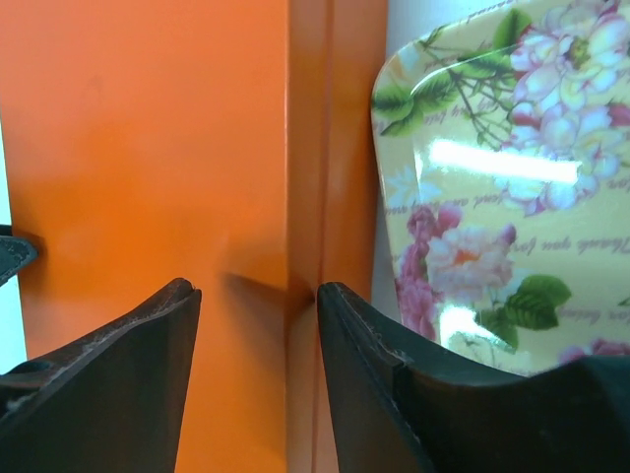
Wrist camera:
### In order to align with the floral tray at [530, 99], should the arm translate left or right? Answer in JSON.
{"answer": "right"}

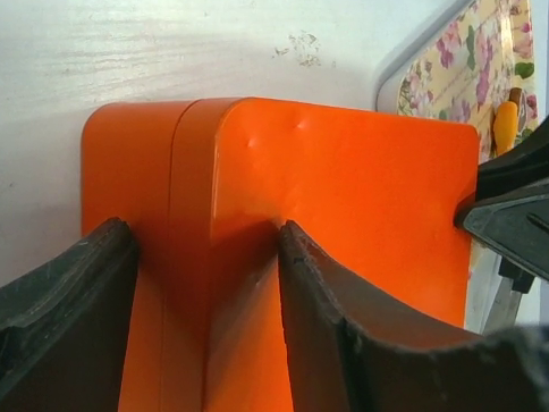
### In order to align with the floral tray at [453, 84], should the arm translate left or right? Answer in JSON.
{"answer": "right"}

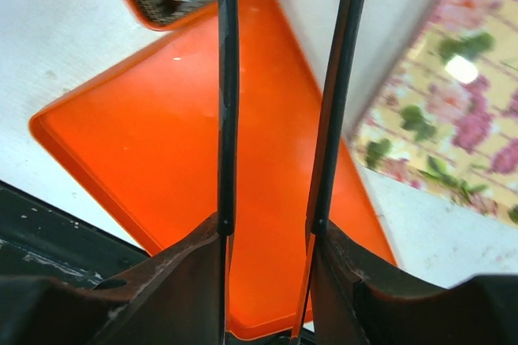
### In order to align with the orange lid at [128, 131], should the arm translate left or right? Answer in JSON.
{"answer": "left"}

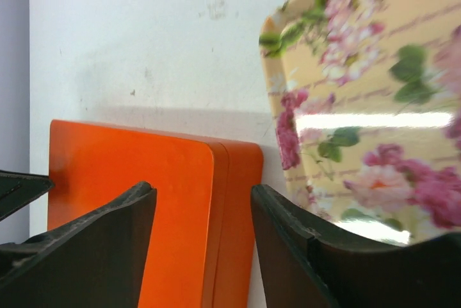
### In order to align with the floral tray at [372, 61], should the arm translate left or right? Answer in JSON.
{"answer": "right"}

